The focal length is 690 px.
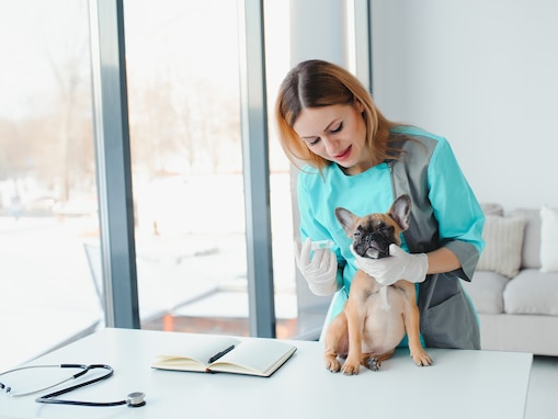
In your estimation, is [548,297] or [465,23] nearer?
[548,297]

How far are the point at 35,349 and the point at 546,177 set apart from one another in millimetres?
3598

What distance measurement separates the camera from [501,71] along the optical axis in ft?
15.6

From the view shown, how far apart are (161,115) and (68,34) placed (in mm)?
675

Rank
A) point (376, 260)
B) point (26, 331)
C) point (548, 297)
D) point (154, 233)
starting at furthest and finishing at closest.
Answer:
point (548, 297) > point (154, 233) > point (26, 331) > point (376, 260)

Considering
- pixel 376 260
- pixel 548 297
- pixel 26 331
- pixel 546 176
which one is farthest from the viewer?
pixel 546 176

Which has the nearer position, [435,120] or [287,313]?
[287,313]

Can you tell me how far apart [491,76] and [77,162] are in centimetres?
325

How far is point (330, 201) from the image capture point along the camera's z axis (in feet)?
5.76

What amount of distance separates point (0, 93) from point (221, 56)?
1403 millimetres

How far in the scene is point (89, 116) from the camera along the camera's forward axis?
2571 millimetres

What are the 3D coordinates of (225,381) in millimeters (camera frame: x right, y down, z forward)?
(-125, 398, 1605)

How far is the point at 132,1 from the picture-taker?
2866mm

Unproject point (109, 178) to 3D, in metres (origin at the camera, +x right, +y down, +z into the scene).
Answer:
(-0.63, -0.12, 2.57)

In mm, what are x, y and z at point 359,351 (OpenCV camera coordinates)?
(186, 329, 1595)

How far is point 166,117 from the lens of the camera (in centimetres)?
310

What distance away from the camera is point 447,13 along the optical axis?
4867 millimetres

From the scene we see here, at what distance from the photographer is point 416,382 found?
1.51m

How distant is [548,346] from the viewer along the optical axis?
3.83 meters

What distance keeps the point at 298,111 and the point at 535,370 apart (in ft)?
9.16

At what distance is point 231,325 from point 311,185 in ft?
6.36

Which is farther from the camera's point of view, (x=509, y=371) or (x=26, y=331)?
(x=26, y=331)

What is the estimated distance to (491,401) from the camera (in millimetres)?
1390
